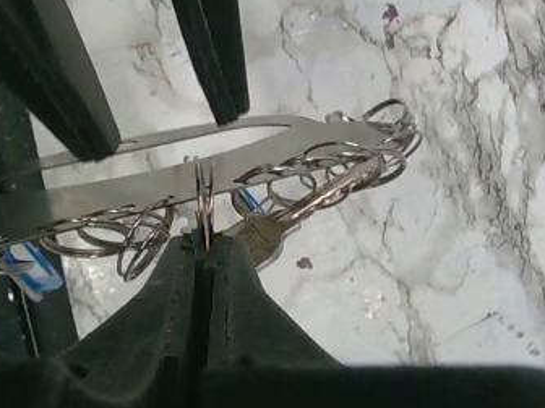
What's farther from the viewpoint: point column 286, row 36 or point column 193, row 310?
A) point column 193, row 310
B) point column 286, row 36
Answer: B
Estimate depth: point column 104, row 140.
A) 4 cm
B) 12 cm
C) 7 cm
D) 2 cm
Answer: B
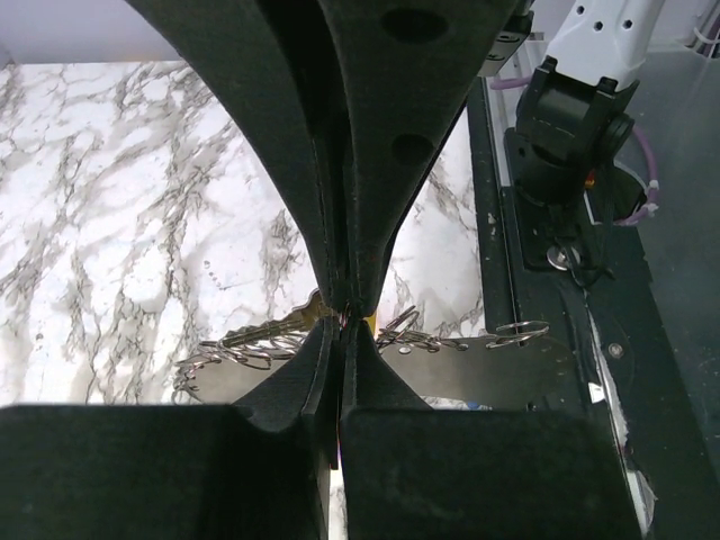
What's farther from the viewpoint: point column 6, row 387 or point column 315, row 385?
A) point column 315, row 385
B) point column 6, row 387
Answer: B
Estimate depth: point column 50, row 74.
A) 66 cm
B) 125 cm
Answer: A
